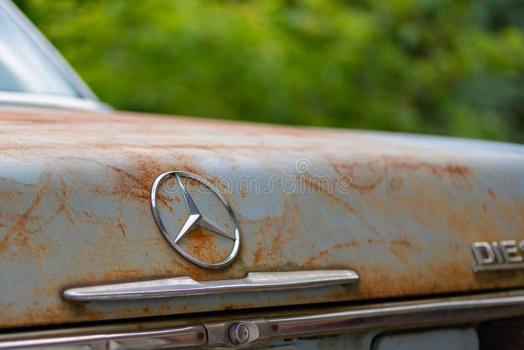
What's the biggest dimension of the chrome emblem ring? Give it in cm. 8.5
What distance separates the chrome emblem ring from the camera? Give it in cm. 82.5
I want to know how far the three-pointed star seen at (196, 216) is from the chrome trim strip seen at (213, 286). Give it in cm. 5.6
